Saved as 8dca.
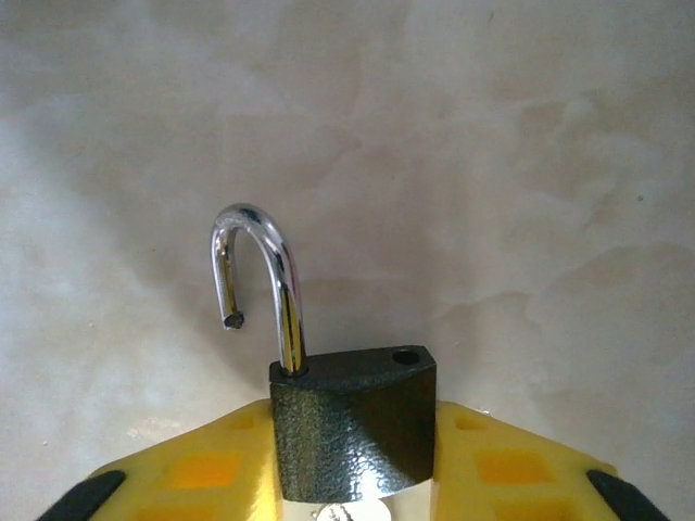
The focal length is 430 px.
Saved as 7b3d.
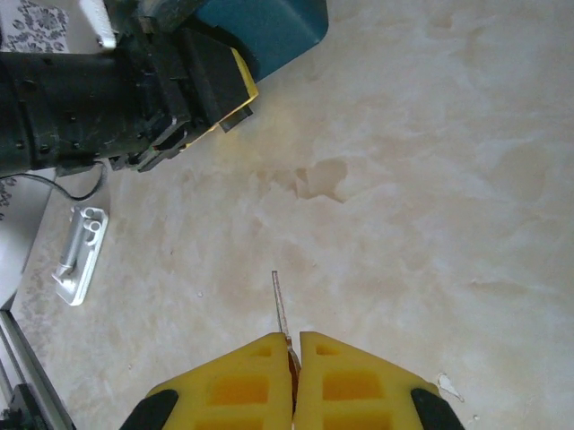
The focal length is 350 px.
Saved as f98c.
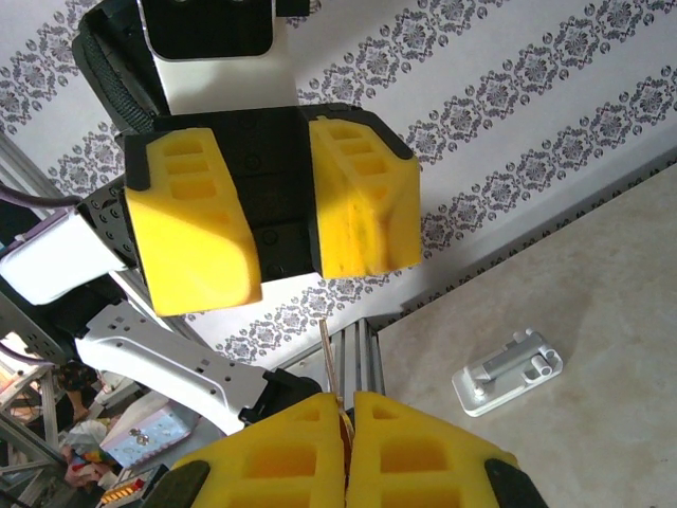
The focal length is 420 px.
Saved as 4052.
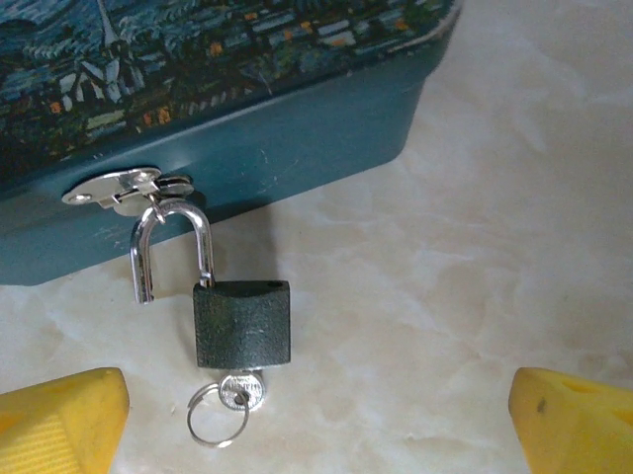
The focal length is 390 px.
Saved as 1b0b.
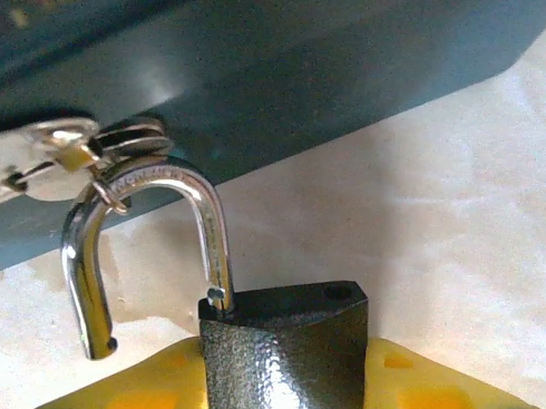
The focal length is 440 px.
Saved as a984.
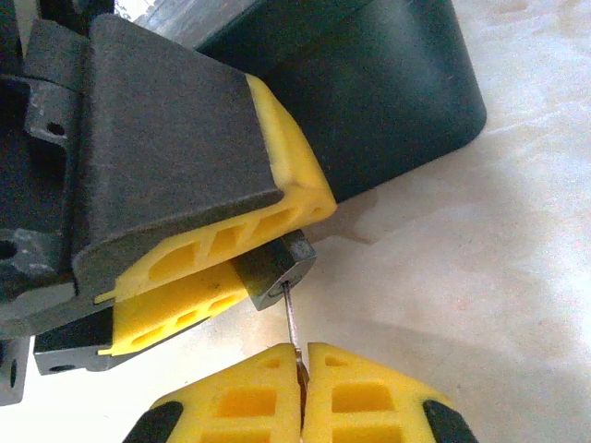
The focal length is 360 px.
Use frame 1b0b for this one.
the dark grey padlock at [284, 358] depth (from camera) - 79mm
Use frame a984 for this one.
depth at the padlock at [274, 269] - 99mm
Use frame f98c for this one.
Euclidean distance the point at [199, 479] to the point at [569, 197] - 723mm
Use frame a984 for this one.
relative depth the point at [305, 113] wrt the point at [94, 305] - 43mm
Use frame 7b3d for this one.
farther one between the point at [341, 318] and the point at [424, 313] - The point at [341, 318]
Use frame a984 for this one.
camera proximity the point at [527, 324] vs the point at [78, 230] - The point at [78, 230]
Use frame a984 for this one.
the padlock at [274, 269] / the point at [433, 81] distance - 69mm
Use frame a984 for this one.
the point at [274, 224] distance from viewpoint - 84mm
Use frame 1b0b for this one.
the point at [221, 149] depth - 81mm
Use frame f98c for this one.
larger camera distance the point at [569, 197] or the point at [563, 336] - The point at [569, 197]
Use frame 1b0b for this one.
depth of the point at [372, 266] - 99mm
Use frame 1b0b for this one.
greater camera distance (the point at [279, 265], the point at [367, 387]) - The point at [279, 265]
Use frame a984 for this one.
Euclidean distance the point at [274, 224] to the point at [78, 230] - 39mm
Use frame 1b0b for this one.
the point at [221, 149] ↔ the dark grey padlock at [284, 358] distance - 40mm
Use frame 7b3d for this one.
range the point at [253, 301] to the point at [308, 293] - 44mm
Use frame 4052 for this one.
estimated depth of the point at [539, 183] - 144mm
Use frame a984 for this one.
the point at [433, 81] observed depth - 103mm
